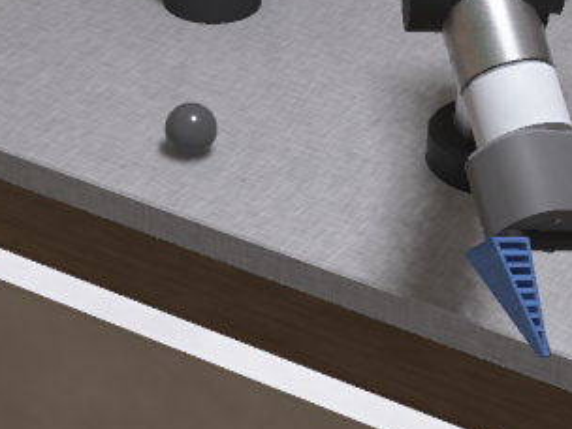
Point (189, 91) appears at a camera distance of 5 feet.
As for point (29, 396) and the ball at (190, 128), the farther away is the ball at (190, 128).
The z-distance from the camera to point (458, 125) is 5 feet.
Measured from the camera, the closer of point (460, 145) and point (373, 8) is point (460, 145).
